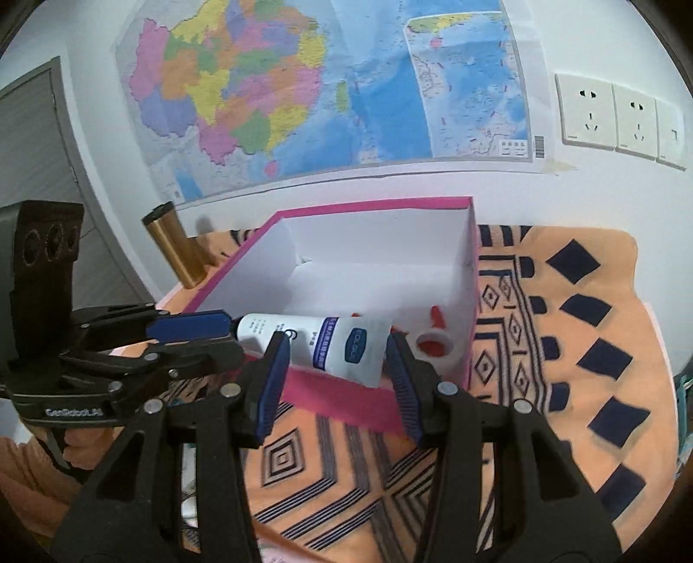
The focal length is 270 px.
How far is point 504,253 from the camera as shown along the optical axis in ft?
0.97

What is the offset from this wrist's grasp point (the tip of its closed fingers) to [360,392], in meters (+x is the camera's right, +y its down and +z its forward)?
(0.014, 0.039, 0.025)

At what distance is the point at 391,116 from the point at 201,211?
533 millimetres

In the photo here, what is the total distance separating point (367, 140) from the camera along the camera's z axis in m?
0.33

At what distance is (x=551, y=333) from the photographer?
0.713 feet

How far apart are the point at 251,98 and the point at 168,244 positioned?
33.7 centimetres

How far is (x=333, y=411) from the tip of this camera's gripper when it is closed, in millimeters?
118

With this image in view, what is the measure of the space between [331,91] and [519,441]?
389 mm

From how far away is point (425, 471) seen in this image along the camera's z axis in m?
0.16

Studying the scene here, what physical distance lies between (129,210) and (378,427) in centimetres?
124.4

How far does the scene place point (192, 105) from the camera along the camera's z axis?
16.18 inches

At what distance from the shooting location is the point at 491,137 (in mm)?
249

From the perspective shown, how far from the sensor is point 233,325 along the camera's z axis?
0.17 m

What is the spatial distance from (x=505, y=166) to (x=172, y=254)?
61.5cm

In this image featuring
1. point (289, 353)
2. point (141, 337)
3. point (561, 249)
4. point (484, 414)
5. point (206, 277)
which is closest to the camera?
point (484, 414)

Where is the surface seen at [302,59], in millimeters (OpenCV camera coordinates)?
(-47, -297, 283)

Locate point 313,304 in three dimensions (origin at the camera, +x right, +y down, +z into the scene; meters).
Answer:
(-0.032, 0.045, 0.373)

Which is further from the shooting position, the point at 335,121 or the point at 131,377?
the point at 335,121

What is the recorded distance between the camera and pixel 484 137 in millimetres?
254

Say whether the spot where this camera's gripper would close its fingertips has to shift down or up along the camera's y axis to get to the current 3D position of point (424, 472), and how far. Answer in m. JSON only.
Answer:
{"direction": "down", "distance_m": 0.126}

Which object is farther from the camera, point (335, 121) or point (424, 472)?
point (335, 121)

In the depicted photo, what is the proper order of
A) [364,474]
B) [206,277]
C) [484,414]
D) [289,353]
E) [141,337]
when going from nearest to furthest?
[484,414]
[289,353]
[141,337]
[364,474]
[206,277]

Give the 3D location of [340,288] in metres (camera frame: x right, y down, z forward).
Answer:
(0.006, 0.023, 0.383)

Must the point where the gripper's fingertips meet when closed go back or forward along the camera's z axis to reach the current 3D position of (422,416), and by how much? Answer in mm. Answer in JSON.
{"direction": "back", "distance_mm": 62}

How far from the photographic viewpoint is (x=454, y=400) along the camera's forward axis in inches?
2.65

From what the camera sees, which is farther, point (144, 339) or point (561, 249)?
point (561, 249)

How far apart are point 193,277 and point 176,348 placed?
49.6 centimetres
